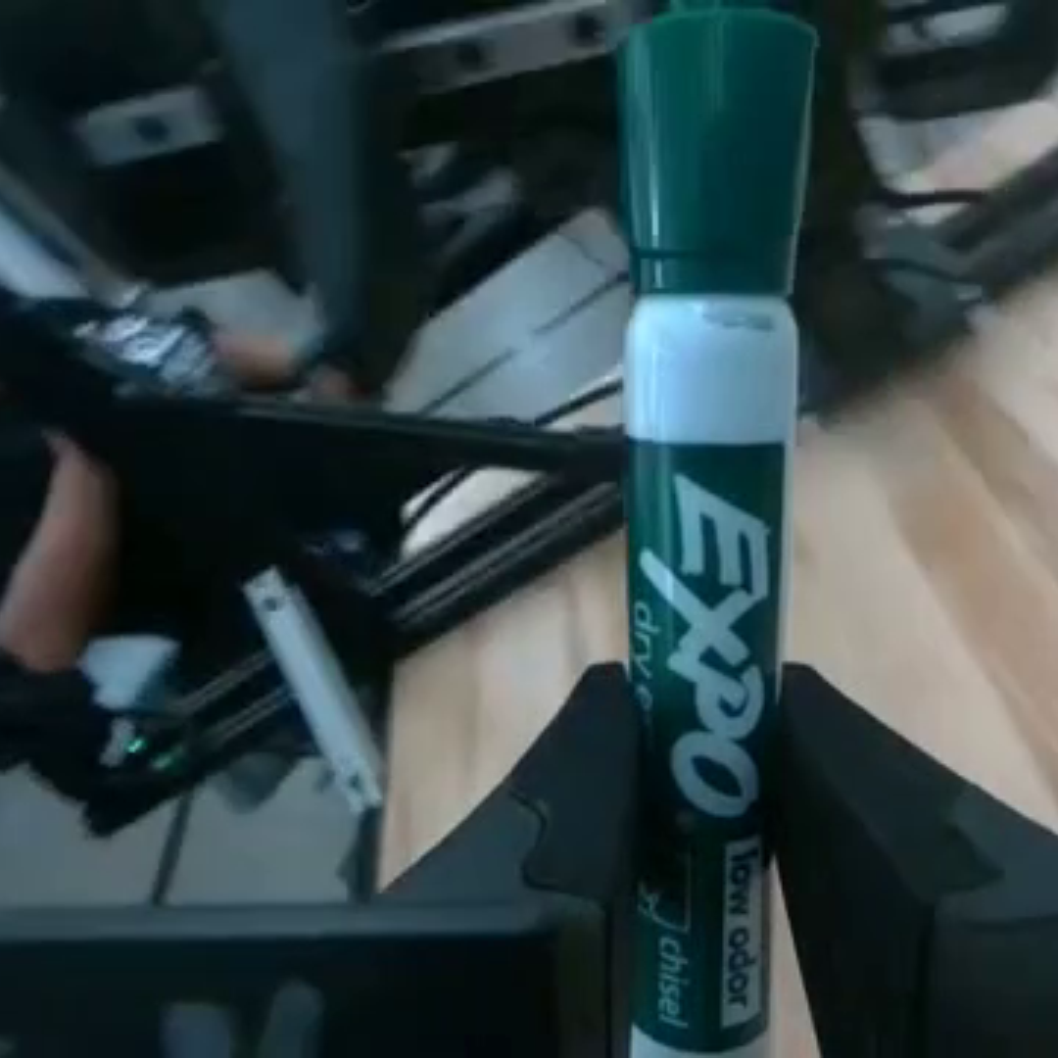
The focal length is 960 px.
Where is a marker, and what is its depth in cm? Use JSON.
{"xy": [712, 63], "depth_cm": 7.8}
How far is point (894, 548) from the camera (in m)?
0.447
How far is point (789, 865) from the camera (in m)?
0.089
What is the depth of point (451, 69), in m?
0.159
